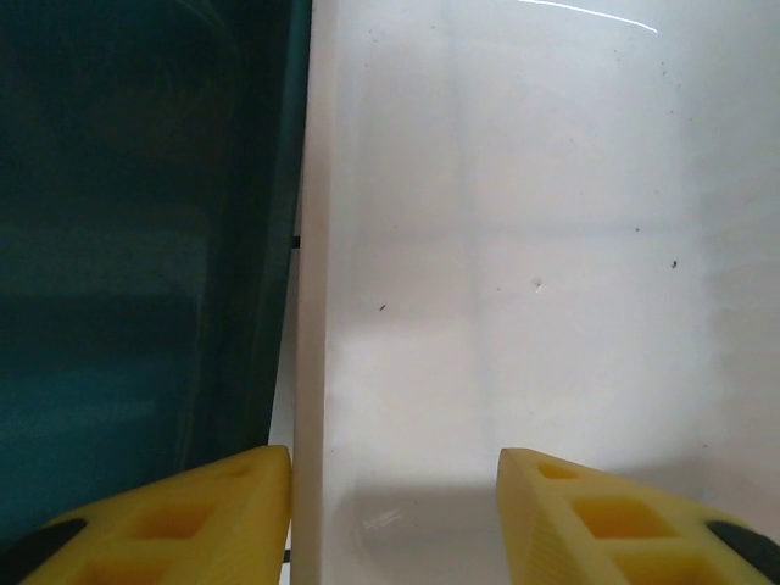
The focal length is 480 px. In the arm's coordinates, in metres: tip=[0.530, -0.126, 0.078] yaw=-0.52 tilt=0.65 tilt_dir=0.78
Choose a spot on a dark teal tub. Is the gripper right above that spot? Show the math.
Dark teal tub: pixel (134, 244)
Where the gripper would land: (354, 432)
Gap right in the picture ~ -0.069 m
Gap up in the picture ~ 0.058 m
Picture right, in the arm's axes = (cos(yaw), sin(yaw)) = (cos(-0.52), sin(-0.52)) = (0.868, -0.497)
Picture up, in the arm's axes = (-sin(yaw), cos(yaw)) = (0.497, 0.868)
Move = gap right * picture right + gap up * picture up = -0.069 * (0.868, -0.497) + 0.058 * (0.497, 0.868) = (-0.031, 0.085) m
Goal = tip + move = (0.530, -0.126) + (-0.031, 0.085) = (0.499, -0.041) m
Distance to move = sqrt((-0.031)**2 + 0.085**2) = 0.090 m
Lined up (within 0.02 m)? 0.090 >= 0.02, so no
